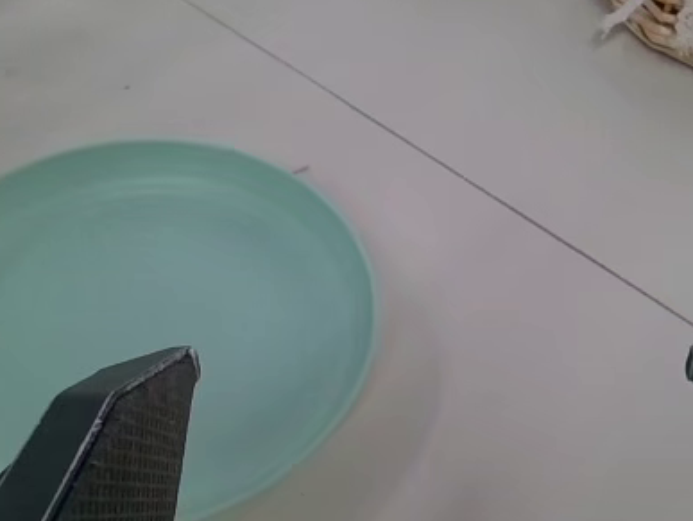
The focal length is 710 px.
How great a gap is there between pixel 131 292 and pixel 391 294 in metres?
0.12

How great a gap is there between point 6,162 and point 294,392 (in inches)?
8.07

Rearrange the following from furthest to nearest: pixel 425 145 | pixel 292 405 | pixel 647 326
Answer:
pixel 425 145, pixel 647 326, pixel 292 405

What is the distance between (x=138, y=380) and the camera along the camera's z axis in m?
0.08

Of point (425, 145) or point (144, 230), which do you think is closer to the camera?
point (144, 230)

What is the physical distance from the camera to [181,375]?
9.4 cm

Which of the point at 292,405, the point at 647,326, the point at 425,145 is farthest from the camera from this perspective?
the point at 425,145

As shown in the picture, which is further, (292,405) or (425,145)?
(425,145)

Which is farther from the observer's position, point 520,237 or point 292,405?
point 520,237

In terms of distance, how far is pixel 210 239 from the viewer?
336mm

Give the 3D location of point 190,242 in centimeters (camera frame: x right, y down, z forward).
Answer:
(-7.3, -0.8, 33.4)

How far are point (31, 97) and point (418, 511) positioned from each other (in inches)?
12.16

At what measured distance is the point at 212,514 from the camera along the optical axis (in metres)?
0.24

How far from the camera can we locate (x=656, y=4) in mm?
450

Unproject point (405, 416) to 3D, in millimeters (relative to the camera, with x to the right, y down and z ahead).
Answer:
(24, 64, 288)

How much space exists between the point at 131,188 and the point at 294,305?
0.10 meters

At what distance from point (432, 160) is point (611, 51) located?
17.6 cm

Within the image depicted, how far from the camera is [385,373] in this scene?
30.2cm

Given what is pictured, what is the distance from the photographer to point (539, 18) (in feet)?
1.66

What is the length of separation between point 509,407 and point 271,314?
10.9cm

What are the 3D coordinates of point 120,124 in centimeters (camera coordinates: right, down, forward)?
(-12.3, -7.4, 39.5)

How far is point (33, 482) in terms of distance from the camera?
63 millimetres

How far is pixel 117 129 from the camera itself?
1.285 ft
